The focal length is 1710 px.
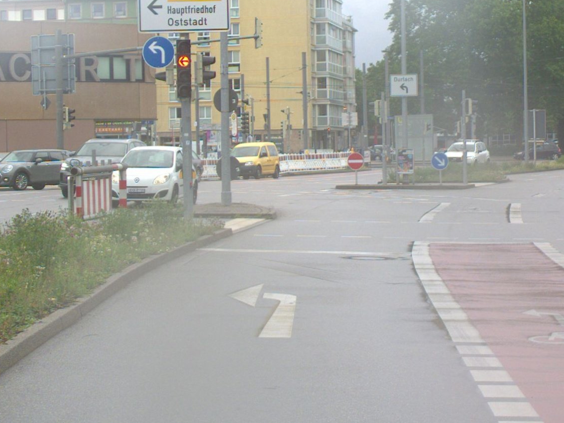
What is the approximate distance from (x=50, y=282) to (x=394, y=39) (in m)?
45.6

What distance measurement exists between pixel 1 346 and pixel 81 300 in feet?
10.4

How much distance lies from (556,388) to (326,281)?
795cm

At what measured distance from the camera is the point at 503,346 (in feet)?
42.8

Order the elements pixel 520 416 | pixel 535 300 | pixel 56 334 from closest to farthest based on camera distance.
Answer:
pixel 520 416 < pixel 56 334 < pixel 535 300

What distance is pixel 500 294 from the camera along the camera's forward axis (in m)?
17.5

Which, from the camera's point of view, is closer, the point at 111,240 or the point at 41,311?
the point at 41,311

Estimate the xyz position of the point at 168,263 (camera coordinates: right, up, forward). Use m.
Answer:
(-1.34, -0.61, 20.13)

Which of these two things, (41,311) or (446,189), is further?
(446,189)

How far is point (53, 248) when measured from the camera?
52.9ft

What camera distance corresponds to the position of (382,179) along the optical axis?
195ft

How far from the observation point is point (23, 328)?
1262 cm

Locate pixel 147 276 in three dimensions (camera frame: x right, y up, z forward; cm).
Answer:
(-144, -70, 1821)

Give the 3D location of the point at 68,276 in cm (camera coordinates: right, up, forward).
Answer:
(-206, -63, 1640)

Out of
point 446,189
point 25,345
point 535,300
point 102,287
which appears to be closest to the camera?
point 25,345

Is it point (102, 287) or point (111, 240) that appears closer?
point (102, 287)

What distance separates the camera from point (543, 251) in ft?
80.3

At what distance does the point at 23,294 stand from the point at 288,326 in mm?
2247

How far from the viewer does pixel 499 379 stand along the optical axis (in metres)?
11.2

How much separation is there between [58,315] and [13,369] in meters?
2.68

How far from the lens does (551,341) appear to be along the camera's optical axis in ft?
44.1

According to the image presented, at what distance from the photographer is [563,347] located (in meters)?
13.2

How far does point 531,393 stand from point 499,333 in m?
3.10
